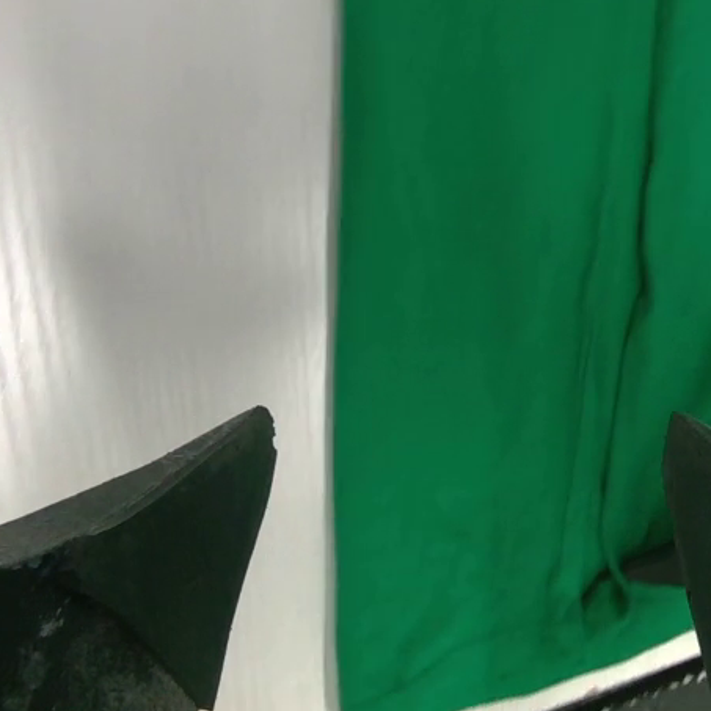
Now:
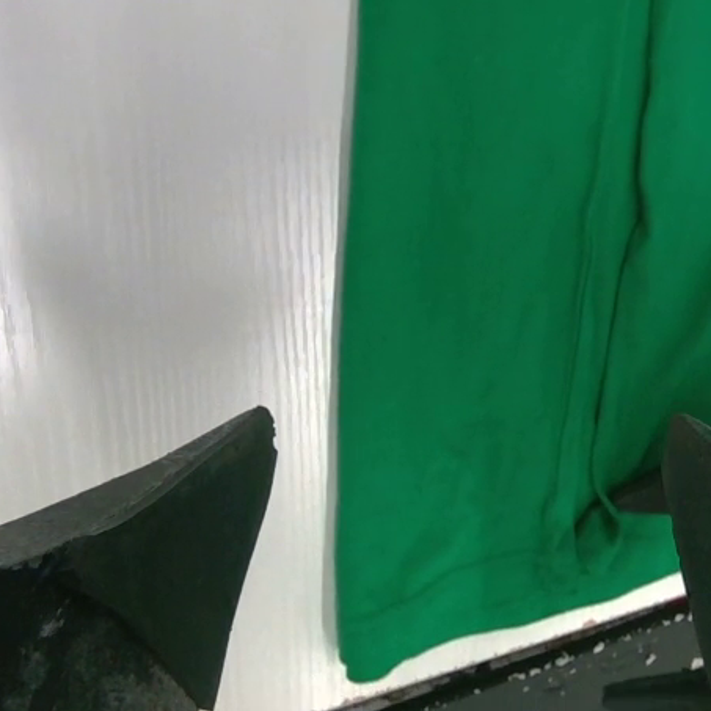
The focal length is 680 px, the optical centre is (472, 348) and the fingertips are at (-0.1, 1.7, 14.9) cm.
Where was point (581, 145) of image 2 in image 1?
[579, 219]
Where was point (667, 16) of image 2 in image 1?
[668, 85]
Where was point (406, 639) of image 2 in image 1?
out of view
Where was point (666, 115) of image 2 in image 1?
[670, 181]
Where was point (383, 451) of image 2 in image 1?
[381, 539]
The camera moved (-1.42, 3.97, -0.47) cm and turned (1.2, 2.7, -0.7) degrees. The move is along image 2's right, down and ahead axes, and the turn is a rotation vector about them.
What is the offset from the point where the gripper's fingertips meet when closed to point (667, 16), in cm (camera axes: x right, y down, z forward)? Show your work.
In image 1: (668, 85)
Lens distortion: small
With the camera's turn undone = (668, 85) rotated by (-1.2, -2.7, 0.7) degrees = (635, 107)
Shift in y = 107 - 16 = 91 px
Pixels from centre = 107 - 348 = -241 px
Depth = (focal length * move down - pixels from centre * move ahead) / shift = (680 * 3.97 - (-241) * (-0.47)) / 91 = (2699.6 - 113.27) / 91 = 2586.33 / 91 = 28.4 cm
Right of the camera: about 8.3 cm
Down from the camera: about -14.1 cm
Offset = (right, down, depth) - fingertips = (8.3, -14.1, 28.4) - (-0.1, 1.7, 14.9) = (8.4, -15.8, 13.5) cm
Between the fingers? no
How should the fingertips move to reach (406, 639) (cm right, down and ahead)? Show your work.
In image 1: out of view, so can't triangulate
Depth by eye: about 28.0 cm
Right of the camera = (x - centre x) * depth / focal length = (406 - 472) * 28.0 / 680 = -2.7 cm
Down from the camera = (y - centre y) * depth / focal length = (639 - 348) * 28.0 / 680 = 12.0 cm
Offset = (right, down, depth) - fingertips = (-2.7, 12.0, 28.0) - (-0.1, 1.7, 14.9) = (-2.6, 10.3, 13.1) cm
Between the fingers? no
